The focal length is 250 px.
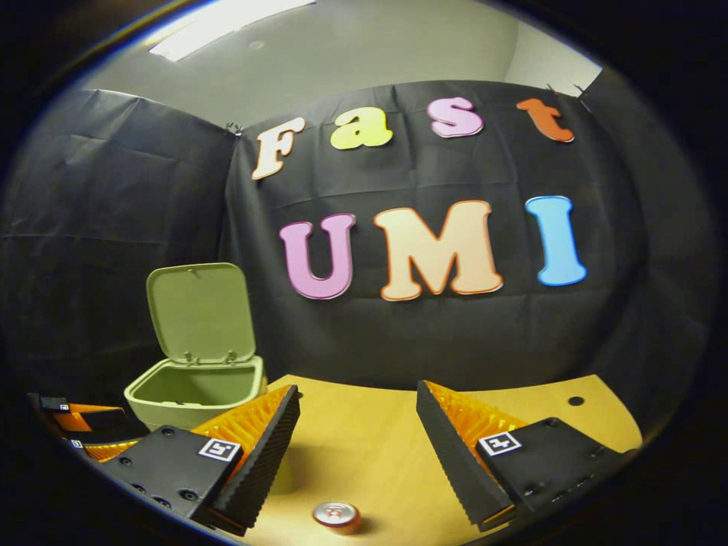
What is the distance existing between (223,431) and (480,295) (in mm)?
665

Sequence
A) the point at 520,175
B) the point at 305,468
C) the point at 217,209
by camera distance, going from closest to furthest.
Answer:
the point at 305,468 → the point at 520,175 → the point at 217,209

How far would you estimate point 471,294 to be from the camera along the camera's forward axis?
63.4 cm

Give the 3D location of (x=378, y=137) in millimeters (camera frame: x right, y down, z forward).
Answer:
(61, -564, 794)

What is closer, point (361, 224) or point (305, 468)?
point (305, 468)

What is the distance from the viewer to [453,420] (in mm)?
96

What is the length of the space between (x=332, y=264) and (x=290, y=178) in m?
0.466

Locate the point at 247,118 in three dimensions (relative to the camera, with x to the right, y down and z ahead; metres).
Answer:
(-0.672, -1.095, 1.126)

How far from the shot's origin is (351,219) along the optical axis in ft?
2.584

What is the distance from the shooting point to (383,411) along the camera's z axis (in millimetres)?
541

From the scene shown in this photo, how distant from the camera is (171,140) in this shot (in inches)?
29.05

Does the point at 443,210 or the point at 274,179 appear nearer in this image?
the point at 443,210

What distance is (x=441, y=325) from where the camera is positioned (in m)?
0.658

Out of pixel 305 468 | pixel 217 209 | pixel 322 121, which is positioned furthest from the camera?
pixel 217 209

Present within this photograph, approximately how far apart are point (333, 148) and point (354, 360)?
877mm

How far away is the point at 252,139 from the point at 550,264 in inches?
56.50

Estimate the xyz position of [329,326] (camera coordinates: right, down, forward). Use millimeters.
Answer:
(-111, 195, 790)

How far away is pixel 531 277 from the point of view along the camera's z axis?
0.567 meters

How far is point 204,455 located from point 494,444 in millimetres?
108

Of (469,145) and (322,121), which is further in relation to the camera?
(322,121)

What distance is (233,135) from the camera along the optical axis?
112.4cm

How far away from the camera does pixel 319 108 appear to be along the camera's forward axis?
3.035 feet

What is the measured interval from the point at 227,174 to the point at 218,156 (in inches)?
5.17
